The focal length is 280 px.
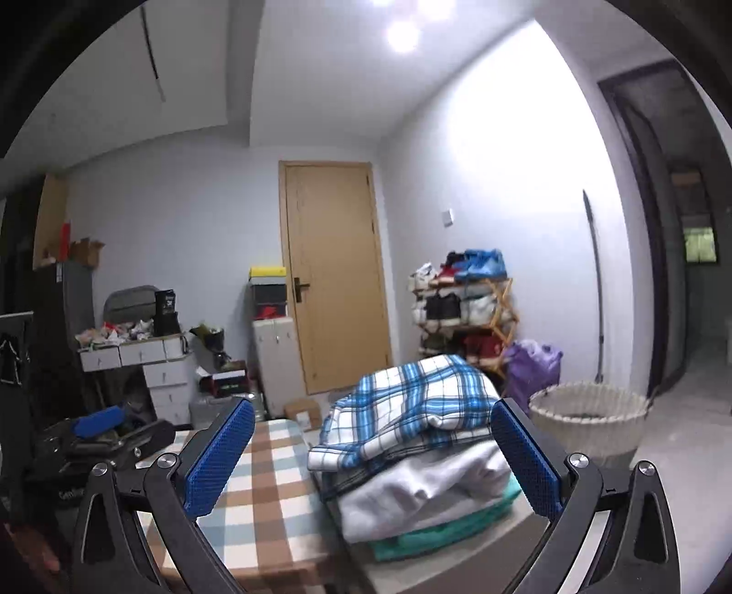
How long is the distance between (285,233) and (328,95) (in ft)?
3.92

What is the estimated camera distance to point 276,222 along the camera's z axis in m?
2.16

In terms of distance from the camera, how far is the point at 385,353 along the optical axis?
2.62m

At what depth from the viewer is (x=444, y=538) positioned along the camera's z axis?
0.906 feet

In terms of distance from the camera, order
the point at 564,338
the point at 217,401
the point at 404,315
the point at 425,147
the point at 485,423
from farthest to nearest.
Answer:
1. the point at 404,315
2. the point at 425,147
3. the point at 217,401
4. the point at 564,338
5. the point at 485,423

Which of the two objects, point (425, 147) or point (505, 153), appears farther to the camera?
point (425, 147)

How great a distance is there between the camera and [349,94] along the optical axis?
164.6 centimetres

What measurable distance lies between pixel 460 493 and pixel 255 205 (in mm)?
2390

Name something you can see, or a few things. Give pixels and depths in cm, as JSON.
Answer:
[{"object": "basket", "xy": [590, 422], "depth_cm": 58.6}, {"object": "shoe rack", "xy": [464, 310], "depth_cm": 135.3}]

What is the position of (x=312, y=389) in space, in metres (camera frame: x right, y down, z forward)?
(-0.522, 0.624, 2.317)

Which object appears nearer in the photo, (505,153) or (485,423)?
(485,423)

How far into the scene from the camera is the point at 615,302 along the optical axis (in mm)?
811

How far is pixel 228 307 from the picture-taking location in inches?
78.93

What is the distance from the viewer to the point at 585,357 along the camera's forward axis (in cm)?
96.0

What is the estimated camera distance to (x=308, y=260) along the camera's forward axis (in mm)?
2294

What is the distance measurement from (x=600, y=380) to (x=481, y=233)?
100.8 cm

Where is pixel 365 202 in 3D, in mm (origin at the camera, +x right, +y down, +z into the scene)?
(-78, -1067, 2515)

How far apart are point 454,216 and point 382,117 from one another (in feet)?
4.00
